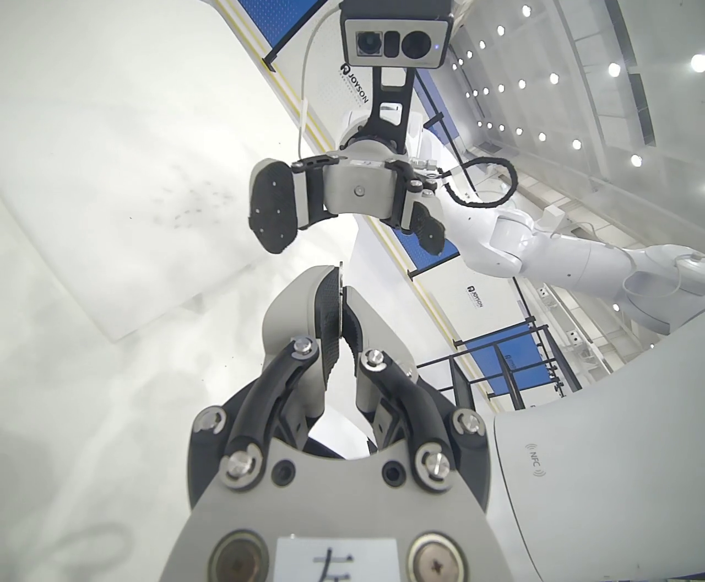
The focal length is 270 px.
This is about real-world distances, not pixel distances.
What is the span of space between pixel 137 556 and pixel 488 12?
774.5 cm

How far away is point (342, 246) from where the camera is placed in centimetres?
60.0

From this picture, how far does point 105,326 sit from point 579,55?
6.415 metres

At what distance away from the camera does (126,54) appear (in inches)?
10.56

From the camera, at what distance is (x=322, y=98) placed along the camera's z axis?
8.616 ft

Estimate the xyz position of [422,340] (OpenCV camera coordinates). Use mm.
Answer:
(1008, 631, 3323)

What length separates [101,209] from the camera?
197mm

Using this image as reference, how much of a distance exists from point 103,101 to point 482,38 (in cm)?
777.6

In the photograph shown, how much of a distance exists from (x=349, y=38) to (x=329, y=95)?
3.041 m

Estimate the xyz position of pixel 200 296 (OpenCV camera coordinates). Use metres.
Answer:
(-0.135, 0.005, 0.247)

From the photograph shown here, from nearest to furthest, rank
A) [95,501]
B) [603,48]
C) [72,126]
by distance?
[95,501], [72,126], [603,48]

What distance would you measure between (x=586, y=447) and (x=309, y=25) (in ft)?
10.955

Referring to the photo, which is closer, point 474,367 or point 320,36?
point 320,36

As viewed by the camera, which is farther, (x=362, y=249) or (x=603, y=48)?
(x=603, y=48)

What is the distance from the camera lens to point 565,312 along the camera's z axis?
4.835 m

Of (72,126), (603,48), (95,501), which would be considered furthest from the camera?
(603,48)

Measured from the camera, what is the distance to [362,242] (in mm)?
2891

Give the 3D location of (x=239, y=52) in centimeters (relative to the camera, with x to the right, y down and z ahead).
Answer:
(-21.5, -49.9, 52.0)

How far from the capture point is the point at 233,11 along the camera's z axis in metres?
2.250

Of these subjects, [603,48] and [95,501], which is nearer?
[95,501]

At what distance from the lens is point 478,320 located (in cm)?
372.1

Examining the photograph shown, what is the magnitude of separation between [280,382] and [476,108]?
8.094 meters

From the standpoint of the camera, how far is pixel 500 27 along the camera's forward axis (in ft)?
15.100
